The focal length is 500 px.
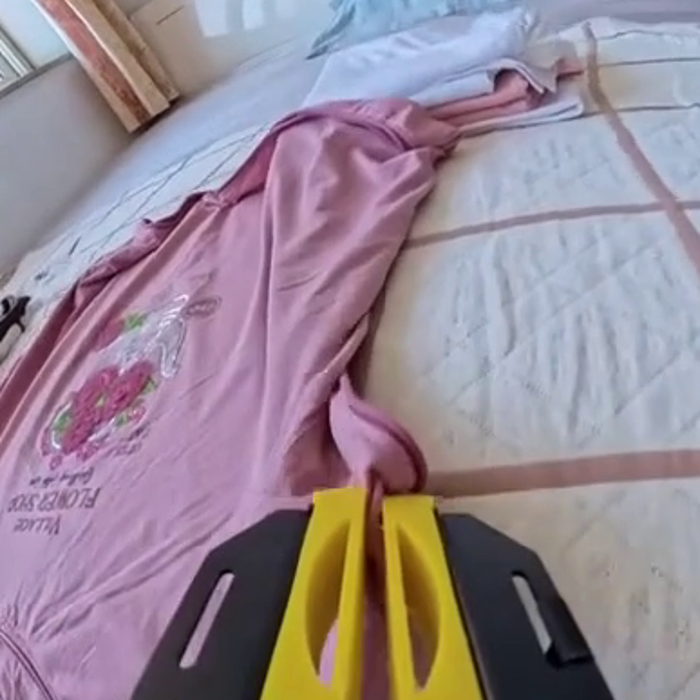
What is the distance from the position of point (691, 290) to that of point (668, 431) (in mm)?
120

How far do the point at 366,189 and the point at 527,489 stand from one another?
40.2 centimetres

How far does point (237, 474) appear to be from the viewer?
0.328 meters

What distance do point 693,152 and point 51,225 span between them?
7.065ft

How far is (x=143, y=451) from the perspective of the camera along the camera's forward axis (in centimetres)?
39.9

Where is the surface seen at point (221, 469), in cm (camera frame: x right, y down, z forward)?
(-8.9, 7.8, 34.0)

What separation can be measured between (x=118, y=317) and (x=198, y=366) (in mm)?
279

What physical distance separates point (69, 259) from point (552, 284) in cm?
119.4

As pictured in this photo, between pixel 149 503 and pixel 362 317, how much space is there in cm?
20.8

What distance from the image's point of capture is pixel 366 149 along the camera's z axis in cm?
59.7

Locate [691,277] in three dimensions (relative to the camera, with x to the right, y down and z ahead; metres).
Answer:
(0.217, -0.066, 0.300)

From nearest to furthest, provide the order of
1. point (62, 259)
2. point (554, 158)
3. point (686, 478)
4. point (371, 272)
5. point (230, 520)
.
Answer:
point (686, 478) → point (230, 520) → point (371, 272) → point (554, 158) → point (62, 259)

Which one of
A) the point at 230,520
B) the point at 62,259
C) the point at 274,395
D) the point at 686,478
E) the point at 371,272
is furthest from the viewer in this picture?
the point at 62,259

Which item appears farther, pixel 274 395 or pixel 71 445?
pixel 71 445

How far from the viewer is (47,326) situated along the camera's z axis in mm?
768

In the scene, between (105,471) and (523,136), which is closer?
(105,471)

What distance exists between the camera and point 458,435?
27.6 centimetres

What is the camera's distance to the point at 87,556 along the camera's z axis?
34.6 cm

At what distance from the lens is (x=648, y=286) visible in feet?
1.006

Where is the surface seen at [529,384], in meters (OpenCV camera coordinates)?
(0.100, 0.015, 0.281)

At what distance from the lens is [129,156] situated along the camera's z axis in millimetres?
2166

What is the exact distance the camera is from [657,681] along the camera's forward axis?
14.7 centimetres

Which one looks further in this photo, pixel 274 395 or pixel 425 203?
pixel 425 203
